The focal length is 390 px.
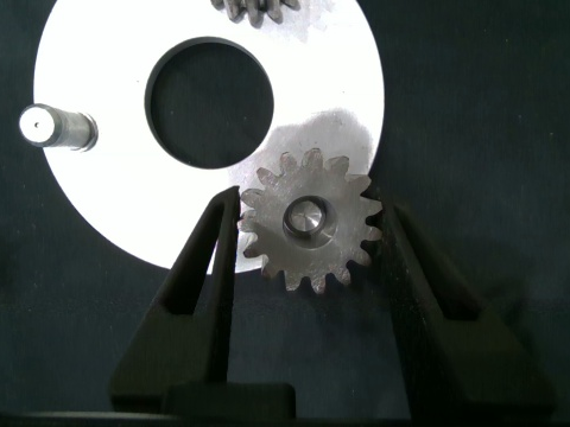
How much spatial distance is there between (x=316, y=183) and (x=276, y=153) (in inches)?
1.57

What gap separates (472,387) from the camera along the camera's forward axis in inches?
2.60

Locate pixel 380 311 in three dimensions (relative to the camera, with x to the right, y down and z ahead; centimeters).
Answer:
(4.2, 4.3, 17.2)

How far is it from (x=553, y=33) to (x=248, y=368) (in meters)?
0.192

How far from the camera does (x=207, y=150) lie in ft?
0.514

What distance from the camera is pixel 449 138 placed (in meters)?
0.163

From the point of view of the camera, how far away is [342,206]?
0.383 feet

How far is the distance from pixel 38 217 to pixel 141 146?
5.6 cm

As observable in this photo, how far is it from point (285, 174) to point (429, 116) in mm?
80

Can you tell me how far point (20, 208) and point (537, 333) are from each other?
0.234 m

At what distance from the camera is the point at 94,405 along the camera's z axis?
0.560ft

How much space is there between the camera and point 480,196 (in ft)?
0.550

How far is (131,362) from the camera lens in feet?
0.220

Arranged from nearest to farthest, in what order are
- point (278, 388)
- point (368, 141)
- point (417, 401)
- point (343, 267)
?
point (278, 388), point (417, 401), point (343, 267), point (368, 141)

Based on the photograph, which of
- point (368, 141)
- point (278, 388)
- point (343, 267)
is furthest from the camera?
point (368, 141)

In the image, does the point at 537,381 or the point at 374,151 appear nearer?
the point at 537,381

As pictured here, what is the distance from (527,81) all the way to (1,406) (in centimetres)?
27.0

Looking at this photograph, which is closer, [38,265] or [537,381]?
[537,381]

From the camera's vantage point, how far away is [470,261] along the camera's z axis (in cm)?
17.2

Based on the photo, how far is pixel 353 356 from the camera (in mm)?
174

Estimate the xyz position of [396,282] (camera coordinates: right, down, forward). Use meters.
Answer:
(0.028, 0.018, 0.100)

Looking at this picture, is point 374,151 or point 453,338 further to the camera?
point 374,151

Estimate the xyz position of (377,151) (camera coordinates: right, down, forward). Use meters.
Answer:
(0.038, -0.026, 0.162)
